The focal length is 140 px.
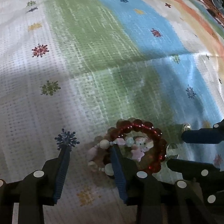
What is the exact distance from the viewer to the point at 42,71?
0.137 m

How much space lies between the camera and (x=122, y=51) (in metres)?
0.173

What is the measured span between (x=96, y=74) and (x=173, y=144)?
4.86 inches

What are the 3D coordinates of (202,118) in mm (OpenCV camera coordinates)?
(140, 8, 179)

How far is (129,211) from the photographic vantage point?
11.9 centimetres

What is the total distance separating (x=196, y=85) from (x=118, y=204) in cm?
20.7

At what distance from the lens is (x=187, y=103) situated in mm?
179

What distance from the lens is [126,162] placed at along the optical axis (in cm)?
9.2

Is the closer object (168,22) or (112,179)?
(112,179)

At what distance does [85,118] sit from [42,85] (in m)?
0.059

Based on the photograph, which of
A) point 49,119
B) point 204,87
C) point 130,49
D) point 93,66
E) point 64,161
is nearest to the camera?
point 64,161

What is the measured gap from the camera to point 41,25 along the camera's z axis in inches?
6.22

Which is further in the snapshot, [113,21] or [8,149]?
[113,21]

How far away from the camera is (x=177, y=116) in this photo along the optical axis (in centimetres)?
16.7

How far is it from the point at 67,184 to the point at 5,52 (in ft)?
0.589

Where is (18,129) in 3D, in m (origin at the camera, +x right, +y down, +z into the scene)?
(-0.090, 0.017, 0.112)

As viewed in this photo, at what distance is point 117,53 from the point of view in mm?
170

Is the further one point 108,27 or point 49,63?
point 108,27

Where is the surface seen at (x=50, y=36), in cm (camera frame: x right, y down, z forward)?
(-7.9, -10.4, 15.4)

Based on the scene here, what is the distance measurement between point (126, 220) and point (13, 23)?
322 millimetres

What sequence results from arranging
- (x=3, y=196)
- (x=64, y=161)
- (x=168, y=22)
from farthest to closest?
1. (x=168, y=22)
2. (x=64, y=161)
3. (x=3, y=196)

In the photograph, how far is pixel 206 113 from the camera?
0.184 meters

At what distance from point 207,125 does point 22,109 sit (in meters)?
0.250
